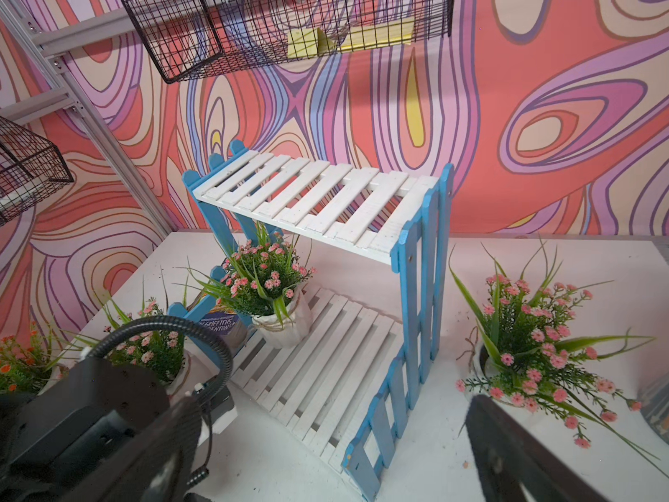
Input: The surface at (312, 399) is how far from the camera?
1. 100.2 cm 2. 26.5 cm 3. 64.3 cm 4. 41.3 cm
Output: 4
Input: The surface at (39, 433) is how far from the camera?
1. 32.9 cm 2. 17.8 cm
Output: 2
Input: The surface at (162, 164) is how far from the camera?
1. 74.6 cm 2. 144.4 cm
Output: 1
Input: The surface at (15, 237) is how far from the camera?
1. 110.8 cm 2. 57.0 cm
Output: 2
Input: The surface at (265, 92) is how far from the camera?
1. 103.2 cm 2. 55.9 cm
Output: 2
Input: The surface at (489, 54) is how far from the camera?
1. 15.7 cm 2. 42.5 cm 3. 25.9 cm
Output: 2
